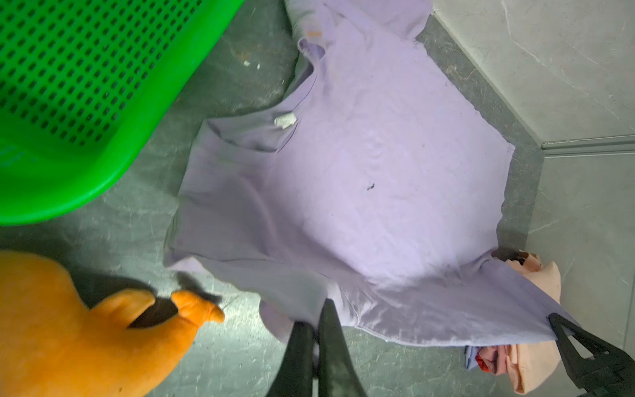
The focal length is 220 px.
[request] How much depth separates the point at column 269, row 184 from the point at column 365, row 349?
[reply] Depth difference is 0.090 metres.
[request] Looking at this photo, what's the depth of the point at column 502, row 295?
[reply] Maybe 0.418 metres.
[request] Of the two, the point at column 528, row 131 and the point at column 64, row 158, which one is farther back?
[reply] The point at column 528, row 131, I'd say.
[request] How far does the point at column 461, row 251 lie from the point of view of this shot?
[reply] The depth is 0.489 metres.
